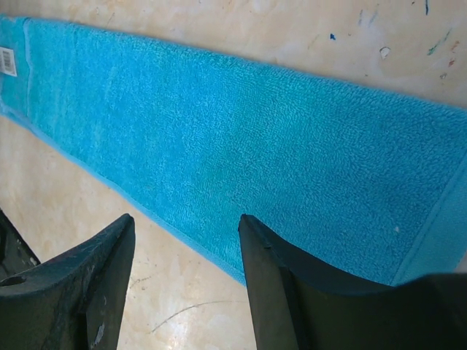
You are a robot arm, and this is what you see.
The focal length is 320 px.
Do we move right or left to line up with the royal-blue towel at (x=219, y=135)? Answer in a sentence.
In this image, the royal-blue towel sits on the gripper's right.
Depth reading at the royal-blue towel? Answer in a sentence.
From where the picture was taken, the royal-blue towel is about 7.7 inches away.
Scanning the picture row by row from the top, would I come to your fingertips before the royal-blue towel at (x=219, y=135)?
No.
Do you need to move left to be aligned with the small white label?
Yes
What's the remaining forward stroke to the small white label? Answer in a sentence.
To be level with the small white label, the gripper must still advance 10.8 inches.
